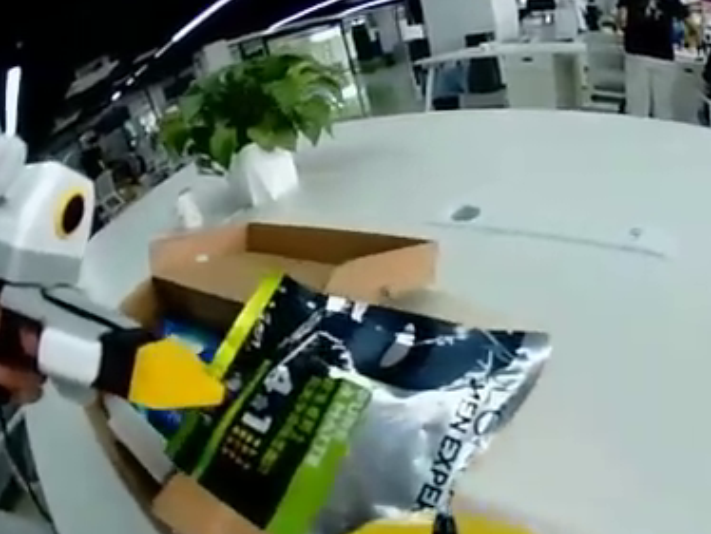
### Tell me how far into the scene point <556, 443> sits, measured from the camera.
Its depth is about 8.3 inches.

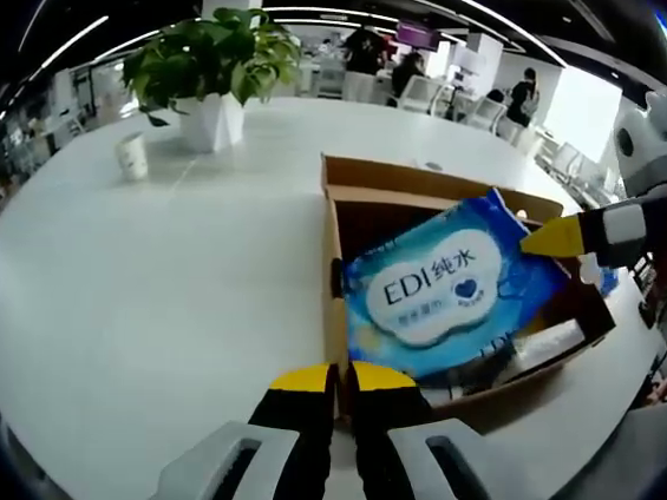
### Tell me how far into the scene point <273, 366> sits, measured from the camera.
Its depth is about 7.2 inches.

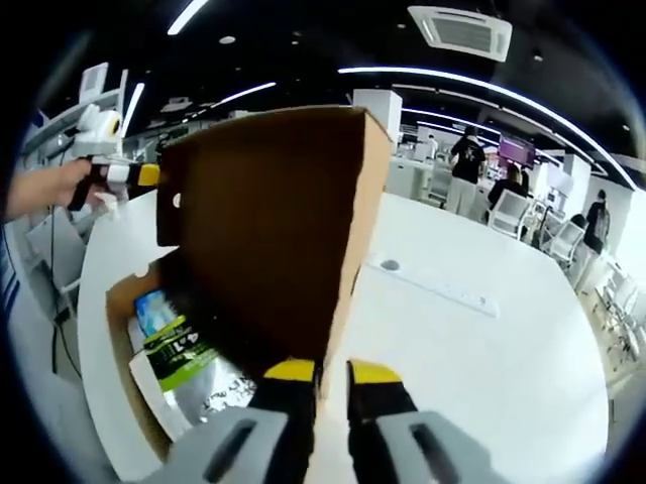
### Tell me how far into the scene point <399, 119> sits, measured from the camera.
Its depth is about 185.2 inches.

